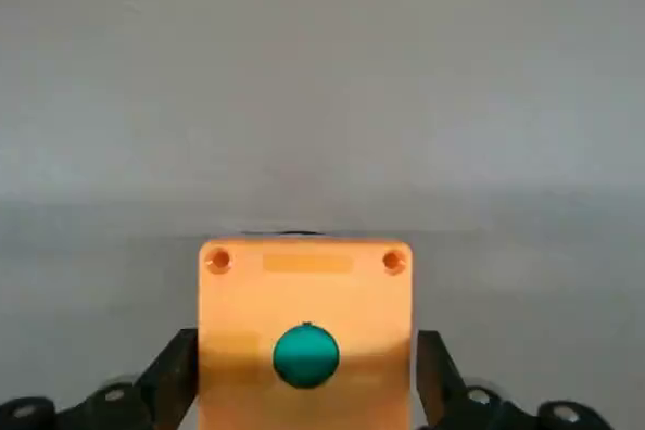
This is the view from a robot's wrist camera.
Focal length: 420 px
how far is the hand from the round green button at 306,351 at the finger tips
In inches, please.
0.7 inches
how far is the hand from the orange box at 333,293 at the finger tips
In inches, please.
1.1 inches
